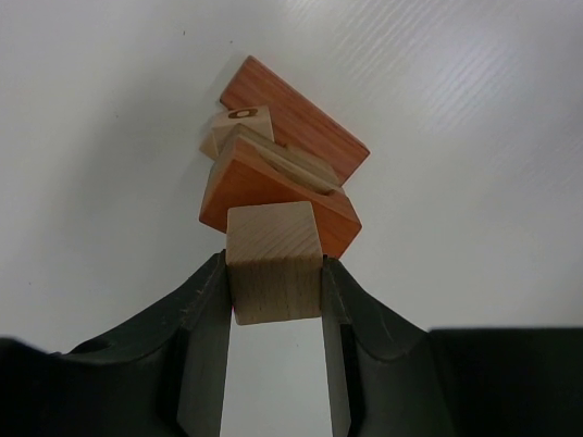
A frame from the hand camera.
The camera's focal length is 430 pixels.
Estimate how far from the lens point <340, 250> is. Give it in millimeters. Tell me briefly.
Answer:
From where the picture was taken, point <340, 250> is about 177 mm away.
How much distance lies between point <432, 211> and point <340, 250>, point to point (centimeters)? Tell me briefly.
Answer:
A straight line from point <432, 211> to point <340, 250> would be 13.8 cm long.
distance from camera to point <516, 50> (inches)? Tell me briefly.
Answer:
The camera sees point <516, 50> at a depth of 9.7 in.
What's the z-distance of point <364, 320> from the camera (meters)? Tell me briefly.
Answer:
Relative to the camera, point <364, 320> sits at a depth of 0.087 m.
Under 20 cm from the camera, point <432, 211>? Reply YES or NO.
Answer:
NO
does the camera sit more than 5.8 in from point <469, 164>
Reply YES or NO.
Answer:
YES
